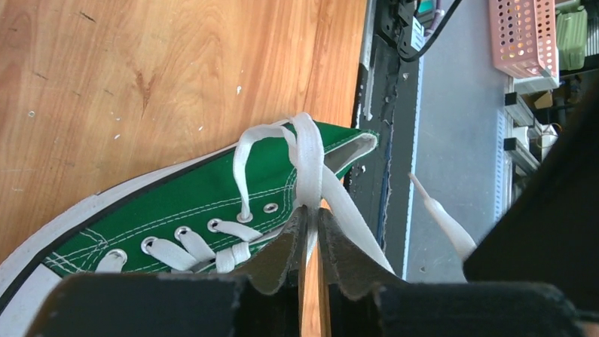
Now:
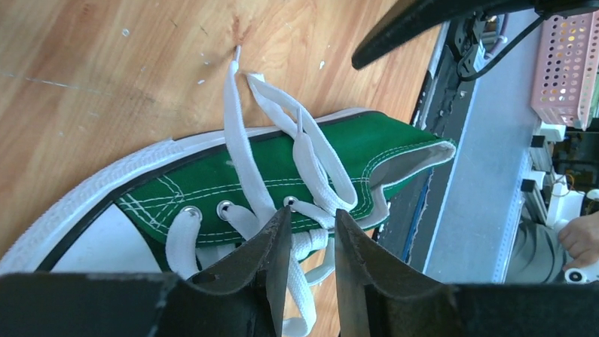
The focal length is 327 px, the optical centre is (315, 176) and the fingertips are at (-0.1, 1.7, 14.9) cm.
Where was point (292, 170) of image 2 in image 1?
[214, 195]
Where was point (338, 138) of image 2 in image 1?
[258, 155]
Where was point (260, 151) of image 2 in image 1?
[180, 185]
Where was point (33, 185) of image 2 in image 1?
out of view
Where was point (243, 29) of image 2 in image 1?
[148, 79]
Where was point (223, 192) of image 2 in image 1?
[146, 230]
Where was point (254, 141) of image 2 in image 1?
[172, 177]
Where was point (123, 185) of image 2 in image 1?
[48, 245]
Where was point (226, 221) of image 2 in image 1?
[150, 255]
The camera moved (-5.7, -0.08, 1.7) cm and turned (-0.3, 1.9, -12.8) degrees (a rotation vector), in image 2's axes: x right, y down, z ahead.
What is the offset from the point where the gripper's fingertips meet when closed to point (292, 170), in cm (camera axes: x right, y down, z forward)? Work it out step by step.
In image 1: (214, 195)
Lens distortion: small
With the camera's turn undone = (214, 195) rotated by (0.3, -1.9, 12.8) degrees = (201, 169)
Disparity in x = 201 - 292 = -91 px
Pixels from centre = 201 - 315 = -114 px
Depth = (focal length · move right - pixels from centre · move ahead) / disparity = (327 · (-5.7) - (-114) · 1.7) / (-91) = (-1863.9 - (-193.8)) / (-91) = -1670.1 / (-91) = 18.4 cm
Right of the camera = (x - centre x) · depth / focal length = (292 - 315) · 18.4 / 327 = -1.3 cm
Down from the camera = (y - centre y) · depth / focal length = (170 - 176) · 18.4 / 327 = -0.3 cm
Offset = (right, down, depth) - fingertips = (-1.3, -0.3, 18.4) - (-0.1, 1.7, 14.9) = (-1.2, -2.0, 3.5) cm
If I closed now, would that point be between the fingertips? no
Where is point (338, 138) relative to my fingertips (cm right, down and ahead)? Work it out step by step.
In image 1: (258, 155)
Lens distortion: small
With the camera's turn undone = (258, 155) rotated by (0.3, -1.9, 12.8) degrees = (253, 140)
Disparity in x = 253 - 338 = -85 px
Pixels from centre = 253 - 315 = -62 px
Depth = (focal length · move right - pixels from centre · move ahead) / disparity = (327 · (-5.7) - (-62) · 1.7) / (-85) = (-1863.9 - (-105.4)) / (-85) = -1758.5 / (-85) = 20.7 cm
Right of the camera = (x - centre x) · depth / focal length = (338 - 315) · 20.7 / 327 = 1.5 cm
Down from the camera = (y - centre y) · depth / focal length = (138 - 176) · 20.7 / 327 = -2.4 cm
Offset = (right, down, depth) - fingertips = (1.5, -2.4, 20.7) - (-0.1, 1.7, 14.9) = (1.6, -4.1, 5.8) cm
If I closed now, would that point be between the fingertips? no
